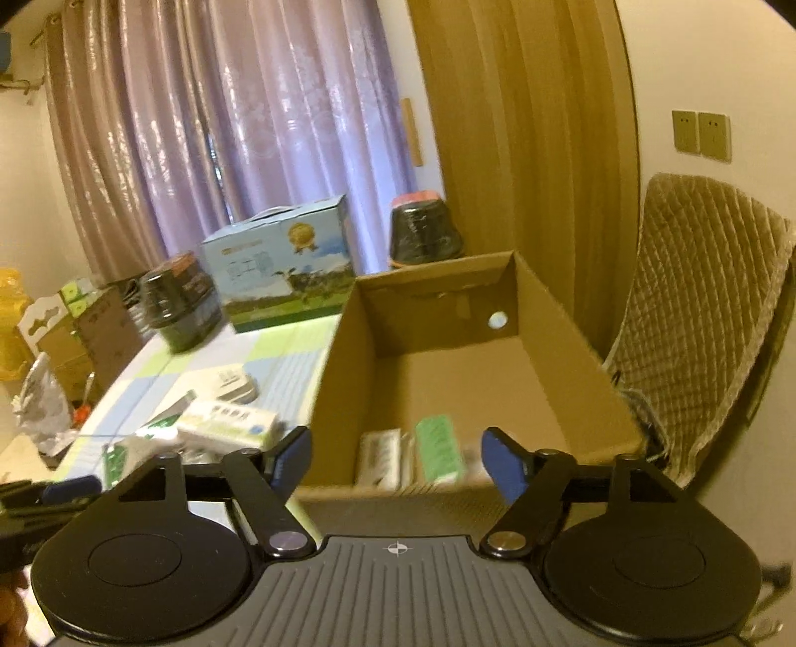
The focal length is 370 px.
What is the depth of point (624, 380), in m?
0.807
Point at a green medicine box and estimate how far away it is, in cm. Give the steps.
Pixel: (441, 448)
Opposite edges: (417, 455), (457, 444)
Span in pixels = sqrt((457 - 417)**2 + (455 - 444)**2) = 41 px
Actual span ~ 3.5 cm
Distance from the camera = focal length * actual span / span in pixels = 370 * 3.5 / 41 = 31.6 cm
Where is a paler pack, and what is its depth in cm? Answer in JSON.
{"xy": [380, 456], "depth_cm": 34.5}
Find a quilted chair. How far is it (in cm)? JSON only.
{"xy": [697, 318], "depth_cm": 52.9}
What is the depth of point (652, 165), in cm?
63.0
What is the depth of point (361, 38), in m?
1.100
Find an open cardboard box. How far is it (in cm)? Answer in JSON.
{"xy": [556, 359], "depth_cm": 34.1}
